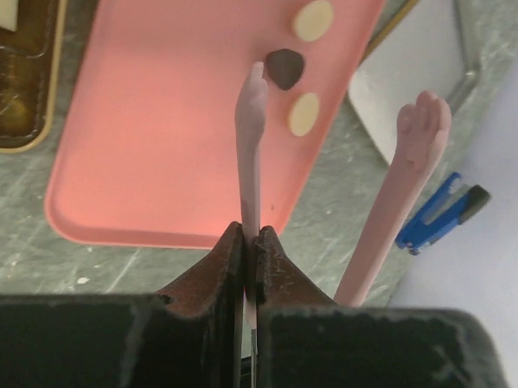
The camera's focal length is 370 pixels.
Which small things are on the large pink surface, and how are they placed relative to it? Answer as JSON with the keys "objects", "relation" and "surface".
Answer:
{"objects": ["dark piece", "two cream-coloured round pieces"], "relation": "on", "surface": "pink tray or board"}
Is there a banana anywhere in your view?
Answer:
No, there isn't.
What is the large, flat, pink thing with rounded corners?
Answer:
It looks like a pink tray or board.
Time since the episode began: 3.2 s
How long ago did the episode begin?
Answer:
The episode began 3.2 s ago.
Would the dark chocolate at column 284, row 66 go between two walls 2 inches apart? (yes/no)
Answer:
yes
